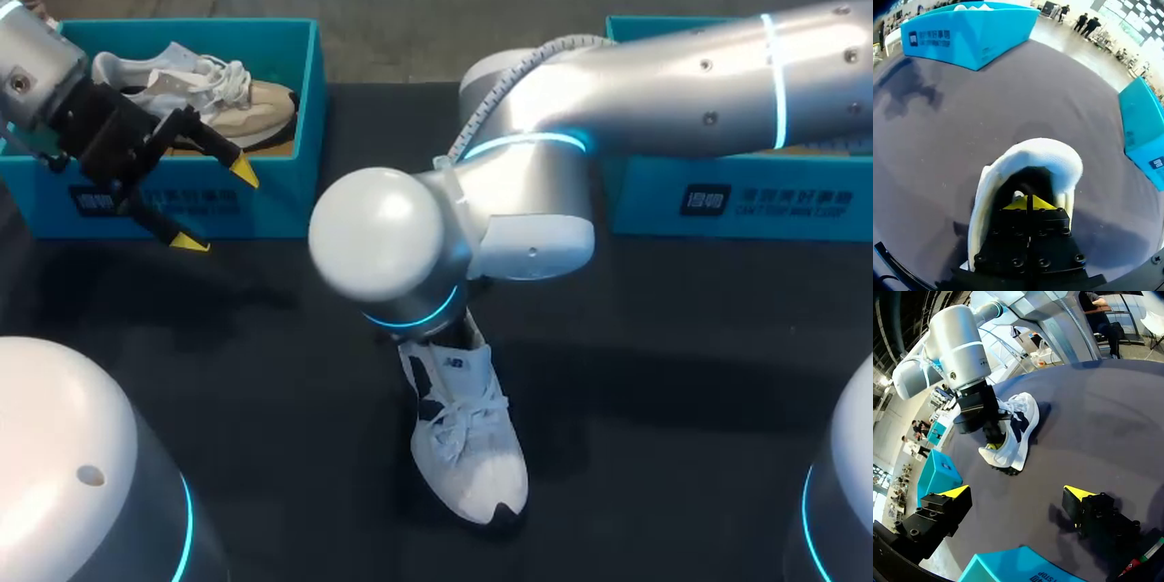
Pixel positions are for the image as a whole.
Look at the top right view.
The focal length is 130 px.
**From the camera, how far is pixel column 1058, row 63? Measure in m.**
0.326 m

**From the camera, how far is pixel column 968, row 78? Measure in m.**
0.220 m

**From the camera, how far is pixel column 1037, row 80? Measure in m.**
0.260 m

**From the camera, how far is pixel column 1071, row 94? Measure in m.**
0.271 m

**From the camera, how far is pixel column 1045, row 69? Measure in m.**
0.287 m

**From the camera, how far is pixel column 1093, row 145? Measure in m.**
0.226 m

